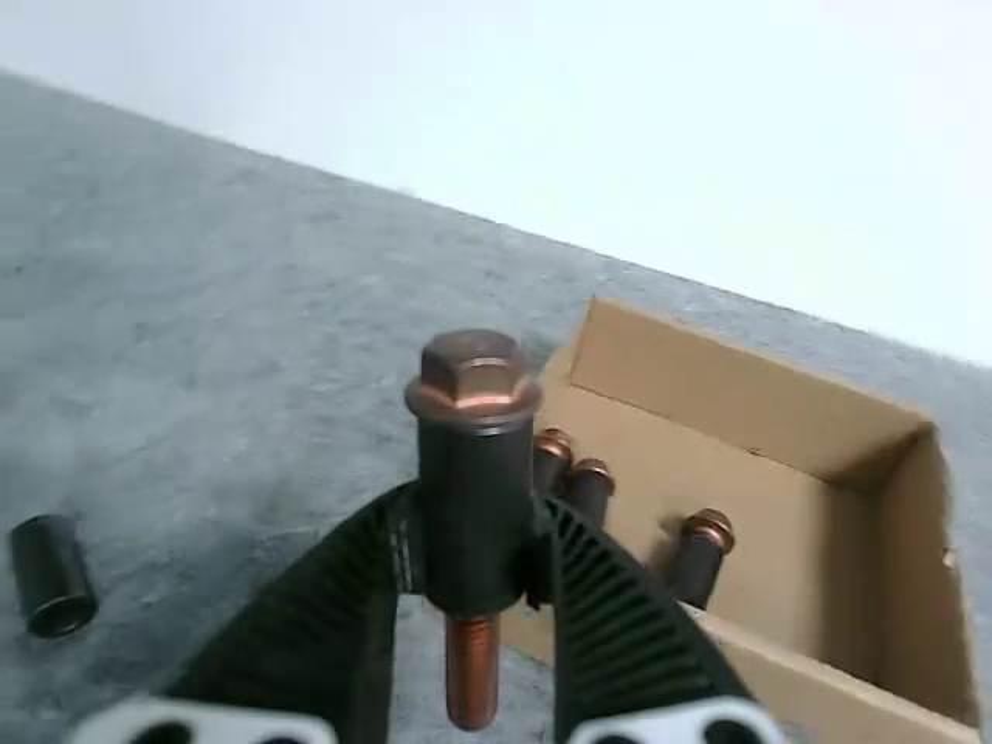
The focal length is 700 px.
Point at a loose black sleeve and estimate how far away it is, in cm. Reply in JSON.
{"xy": [45, 577], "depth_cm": 20.1}
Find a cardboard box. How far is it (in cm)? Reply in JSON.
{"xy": [744, 386], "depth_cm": 30.9}
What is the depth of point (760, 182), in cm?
41.2
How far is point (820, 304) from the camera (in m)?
0.444
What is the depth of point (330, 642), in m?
0.085
